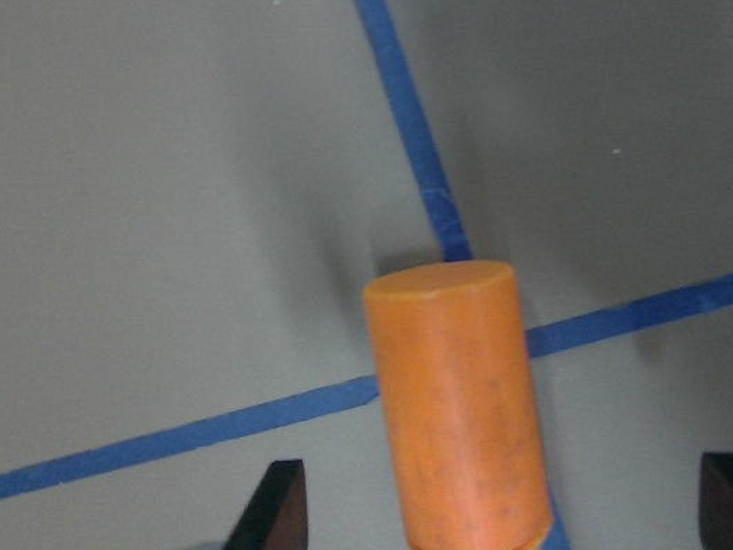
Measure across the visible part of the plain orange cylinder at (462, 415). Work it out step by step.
Actual span ≈ 4.3 cm
Endpoints: (388, 428), (533, 404)
Span in the image = √((533 - 388)² + (428 - 404)²) = 147 px
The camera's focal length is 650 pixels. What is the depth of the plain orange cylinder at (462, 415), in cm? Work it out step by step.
Depth = focal length × actual span / span in the image = 650 × 4.3 / 147 = 19.0 cm
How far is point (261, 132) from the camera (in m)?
0.217
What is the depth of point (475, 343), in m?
0.177
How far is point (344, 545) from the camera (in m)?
0.232
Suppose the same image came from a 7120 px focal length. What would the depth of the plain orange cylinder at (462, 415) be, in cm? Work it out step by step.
Depth = focal length × actual span / span in the image = 7120 × 4.3 / 147 = 208.3 cm
